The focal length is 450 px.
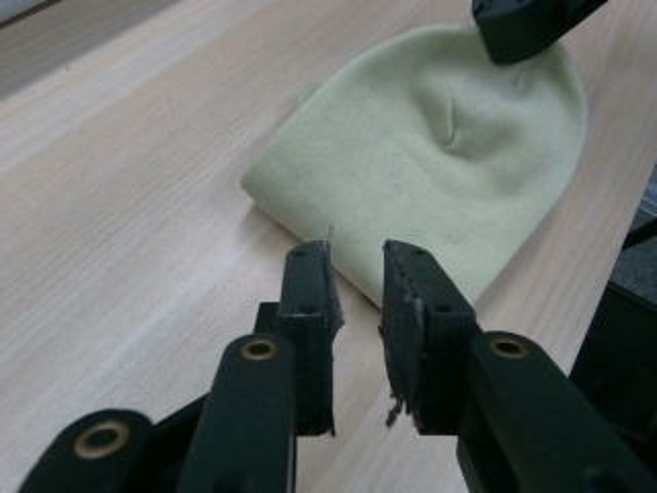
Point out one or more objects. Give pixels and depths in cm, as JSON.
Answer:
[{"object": "fabric", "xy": [419, 163], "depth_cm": 15.6}]

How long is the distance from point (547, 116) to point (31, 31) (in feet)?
0.669

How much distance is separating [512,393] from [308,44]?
191 millimetres

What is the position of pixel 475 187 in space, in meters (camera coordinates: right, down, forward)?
(0.052, -0.021, 0.159)

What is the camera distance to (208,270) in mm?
145

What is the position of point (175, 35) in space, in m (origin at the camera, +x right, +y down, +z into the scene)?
(-0.067, -0.092, 0.193)

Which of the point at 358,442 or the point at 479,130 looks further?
the point at 479,130

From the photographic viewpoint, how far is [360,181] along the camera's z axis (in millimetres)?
148

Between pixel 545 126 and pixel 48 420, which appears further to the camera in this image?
pixel 545 126

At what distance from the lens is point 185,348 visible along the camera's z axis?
0.432 feet

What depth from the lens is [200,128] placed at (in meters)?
0.171

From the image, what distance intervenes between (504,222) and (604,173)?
0.080 metres

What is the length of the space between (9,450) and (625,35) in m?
0.339

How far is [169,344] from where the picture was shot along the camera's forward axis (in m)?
0.131

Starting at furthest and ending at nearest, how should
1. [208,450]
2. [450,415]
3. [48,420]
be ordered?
[48,420] > [450,415] > [208,450]

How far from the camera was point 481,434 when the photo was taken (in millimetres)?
64

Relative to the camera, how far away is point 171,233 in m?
0.148

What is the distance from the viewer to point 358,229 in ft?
0.468
